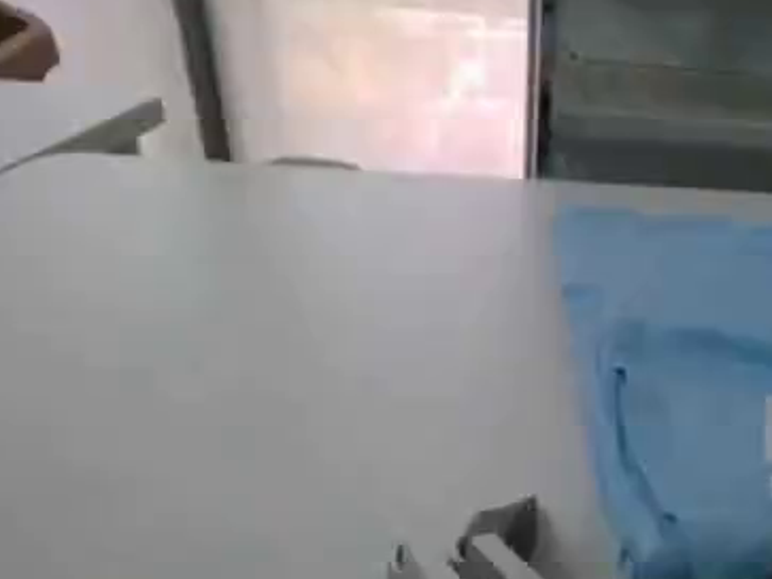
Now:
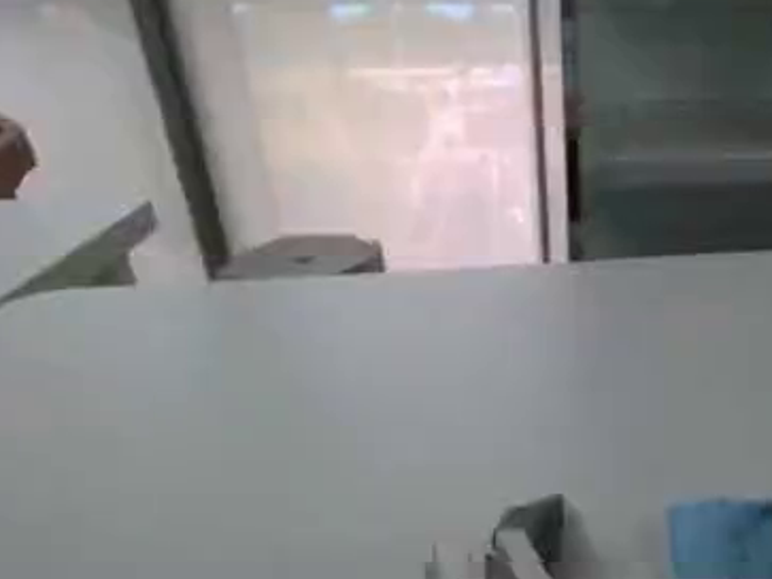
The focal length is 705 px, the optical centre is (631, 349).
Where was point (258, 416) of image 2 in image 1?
[219, 250]
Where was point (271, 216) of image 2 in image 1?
[274, 135]
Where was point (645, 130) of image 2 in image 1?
[624, 89]
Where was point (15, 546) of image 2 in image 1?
[40, 301]
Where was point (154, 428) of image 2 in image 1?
[141, 249]
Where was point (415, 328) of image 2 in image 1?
[352, 210]
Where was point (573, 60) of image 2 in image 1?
[549, 15]
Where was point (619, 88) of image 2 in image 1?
[610, 48]
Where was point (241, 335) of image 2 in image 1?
[216, 199]
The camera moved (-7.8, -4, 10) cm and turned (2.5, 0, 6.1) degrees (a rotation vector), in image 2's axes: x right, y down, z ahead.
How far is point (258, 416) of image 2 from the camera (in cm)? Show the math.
In image 1: (219, 250)
Lens distortion: small
With the camera's turn undone = (219, 250) rotated by (-2.5, 0, -6.1) degrees = (214, 325)
Shift in y = 325 - 416 = -91 px
Pixels from centre = 325 - 349 = -24 px
Depth = (focal length · move down - pixels from centre · move ahead) / shift = (705 · (-4) - (-24) · 10) / (-91) = (-2820 - (-240)) / (-91) = -2580 / (-91) = 28.4 cm
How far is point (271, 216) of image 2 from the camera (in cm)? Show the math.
In image 1: (274, 135)
Lens distortion: small
With the camera's turn undone = (274, 135) rotated by (-2.5, 0, -6.1) degrees = (259, 207)
Shift in x = 259 - 271 = -12 px
Pixels from centre = 259 - 631 = -372 px
Depth = (focal length · move right - pixels from centre · move ahead) / shift = (705 · (-7.8) - (-372) · 10) / (-12) = (-5499 - (-3720)) / (-12) = -1779 / (-12) = 148.2 cm
